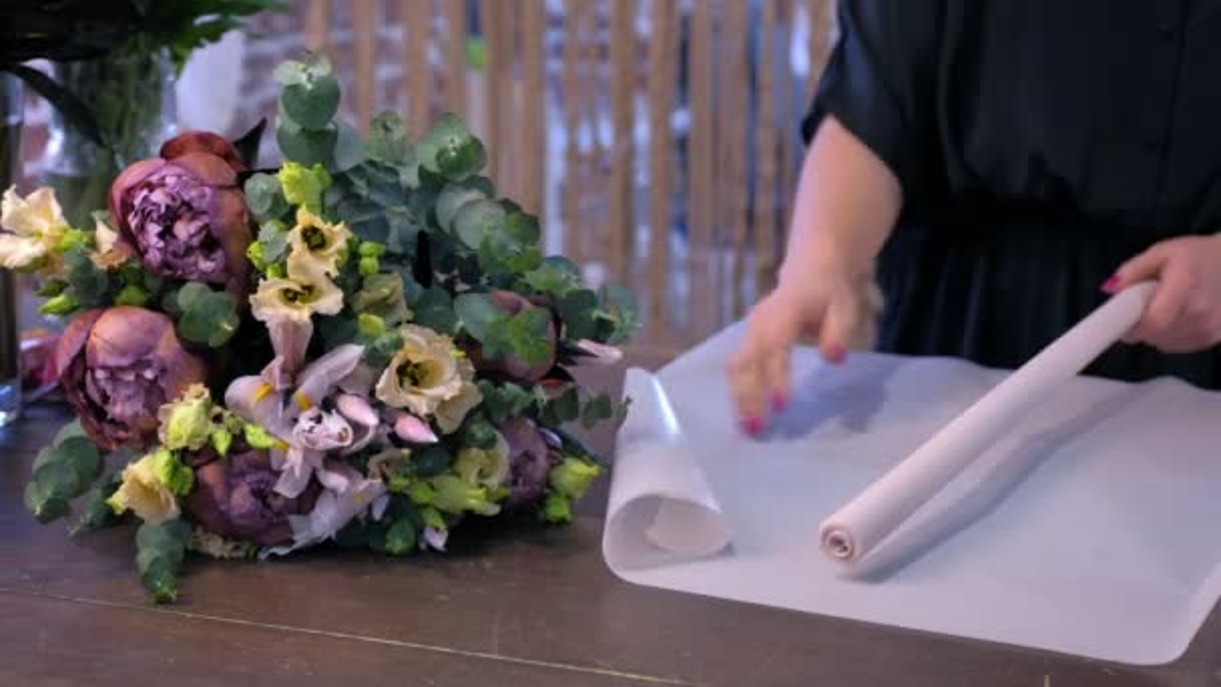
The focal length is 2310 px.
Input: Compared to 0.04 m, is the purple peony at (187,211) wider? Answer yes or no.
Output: Yes
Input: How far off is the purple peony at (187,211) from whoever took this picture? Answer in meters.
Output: 1.52
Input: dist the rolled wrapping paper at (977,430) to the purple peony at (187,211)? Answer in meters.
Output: 0.59
